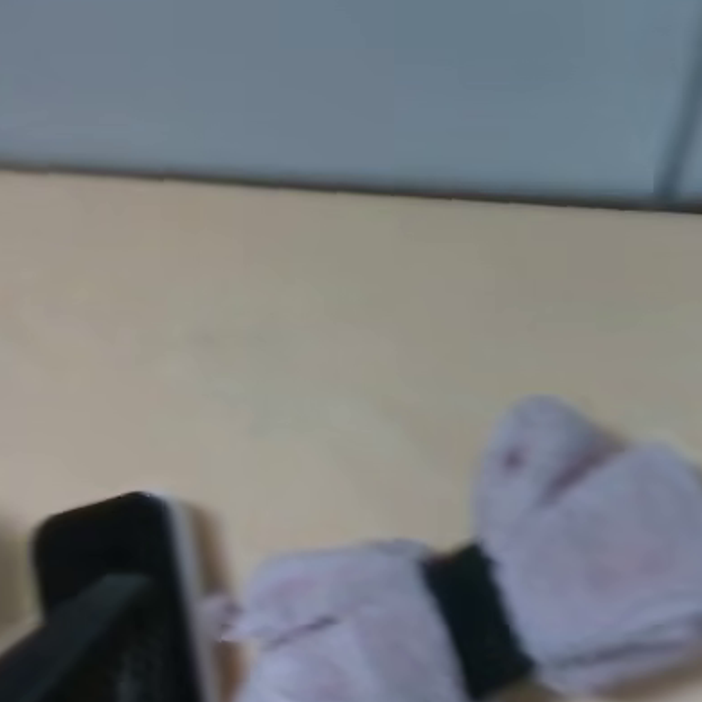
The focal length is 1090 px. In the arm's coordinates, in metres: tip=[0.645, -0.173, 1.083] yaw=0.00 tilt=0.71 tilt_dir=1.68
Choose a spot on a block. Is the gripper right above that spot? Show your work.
Block: at (116, 548)
Going straight down, the gripper lands at: (568, 694)
Error right in the picture ~ -0.185 m
Error up in the picture ~ 0.059 m
Picture right, in the arm's axes = (cos(yaw), sin(yaw)) = (cos(0.00), sin(0.00)) = (1.000, 0.000)
Picture up, in the arm's axes = (-sin(yaw), cos(yaw)) = (0.000, 1.000)
Move = error right * picture right + error up * picture up = -0.185 * (1.000, 0.000) + 0.059 * (0.000, 1.000) = (-0.185, 0.059) m
Target = tip + move = (0.645, -0.173) + (-0.185, 0.059) = (0.460, -0.114) m
Distance to move = sqrt((-0.185)**2 + 0.059**2) = 0.194 m
Lined up (within 0.02 m)? 0.194 >= 0.02, so no
